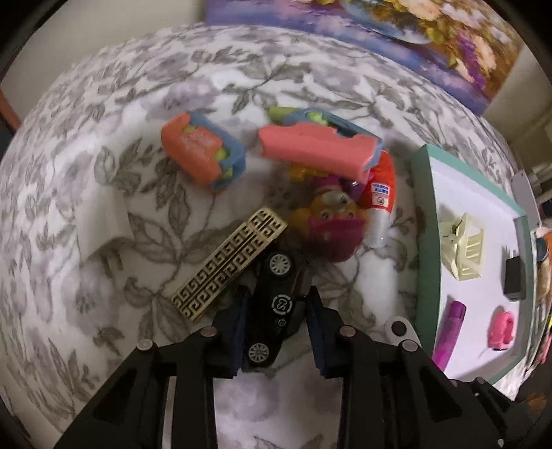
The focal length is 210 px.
I want to know how far the spot at x=247, y=358 is from the camera. (in millimeters)
Approx. 91 mm
Determine whether the spot at x=234, y=196 is positioned at a distance of less than 60 mm from the camera.
No
From where this photo was taken, how far away is the spot at x=128, y=283? (in millimeters)
Approx. 119 mm
Along the viewing direction, how far away is the spot at x=175, y=152? (in millimeters)
Approx. 127 mm
Measure the spot at x=128, y=283 to the spot at x=160, y=285, straight line. (in millimeters)
Approx. 26 mm
From this vantage point, how far off is the spot at x=365, y=155? (in millimeters)
Approx. 99 mm
What distance is the spot at x=324, y=190 from the camera at? (in millimeters)
Approx. 121 mm
